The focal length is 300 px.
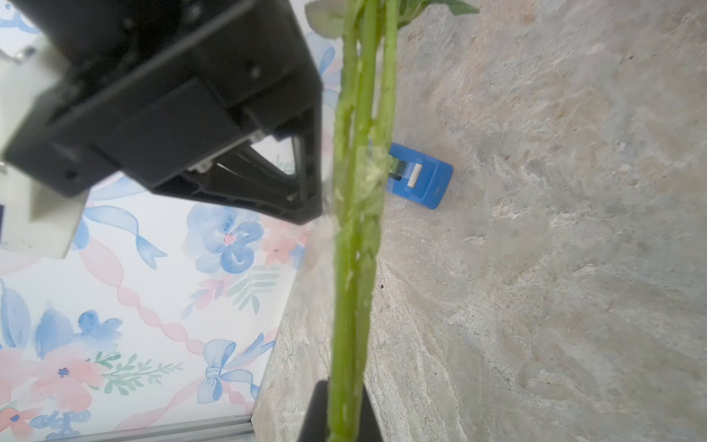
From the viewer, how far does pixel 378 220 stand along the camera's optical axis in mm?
73

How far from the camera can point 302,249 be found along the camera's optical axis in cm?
61.8

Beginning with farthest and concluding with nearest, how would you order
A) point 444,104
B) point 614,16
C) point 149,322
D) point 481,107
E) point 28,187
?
point 149,322
point 444,104
point 481,107
point 614,16
point 28,187

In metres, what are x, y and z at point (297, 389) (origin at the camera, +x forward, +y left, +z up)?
(0.508, 0.096, -0.269)

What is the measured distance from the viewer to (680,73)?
0.216 metres

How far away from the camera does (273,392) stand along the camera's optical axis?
57.7 cm

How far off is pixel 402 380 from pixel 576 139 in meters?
0.280

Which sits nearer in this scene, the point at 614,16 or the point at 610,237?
the point at 610,237

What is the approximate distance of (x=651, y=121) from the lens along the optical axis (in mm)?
223

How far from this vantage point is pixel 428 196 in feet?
1.123

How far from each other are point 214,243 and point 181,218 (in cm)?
6.7

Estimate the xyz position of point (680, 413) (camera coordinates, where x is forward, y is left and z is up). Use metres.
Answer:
(0.186, -0.191, -0.105)

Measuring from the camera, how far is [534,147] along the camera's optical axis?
0.282 m

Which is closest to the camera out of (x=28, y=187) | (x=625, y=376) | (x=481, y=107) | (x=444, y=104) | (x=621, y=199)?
(x=28, y=187)

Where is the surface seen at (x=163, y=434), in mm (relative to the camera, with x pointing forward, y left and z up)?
(550, 361, -378)

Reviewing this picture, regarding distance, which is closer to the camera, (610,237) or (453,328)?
(610,237)

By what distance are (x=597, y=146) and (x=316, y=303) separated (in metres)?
0.417

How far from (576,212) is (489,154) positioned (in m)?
0.097

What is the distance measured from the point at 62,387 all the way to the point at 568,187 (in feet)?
2.391

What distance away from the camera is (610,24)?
0.255 meters

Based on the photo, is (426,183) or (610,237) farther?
(426,183)

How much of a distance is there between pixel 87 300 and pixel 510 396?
1.898 ft

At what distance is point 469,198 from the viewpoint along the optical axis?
32.4 cm
